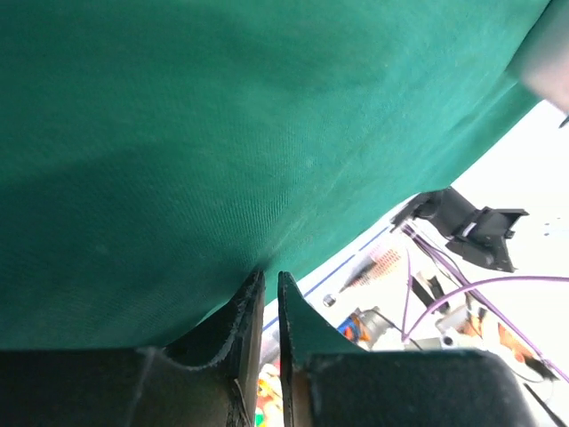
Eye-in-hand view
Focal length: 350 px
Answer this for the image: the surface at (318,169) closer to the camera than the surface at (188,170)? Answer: no
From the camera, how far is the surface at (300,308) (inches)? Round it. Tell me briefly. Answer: Somewhere near 4 inches.
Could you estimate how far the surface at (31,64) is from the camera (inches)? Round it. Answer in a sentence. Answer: I'd estimate 2 inches.
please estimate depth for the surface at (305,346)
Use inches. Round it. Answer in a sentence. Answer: The camera is 3 inches from the surface at (305,346).
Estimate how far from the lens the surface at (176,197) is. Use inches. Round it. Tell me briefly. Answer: Estimated at 3 inches.
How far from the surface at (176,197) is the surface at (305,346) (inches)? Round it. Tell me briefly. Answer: About 2 inches.
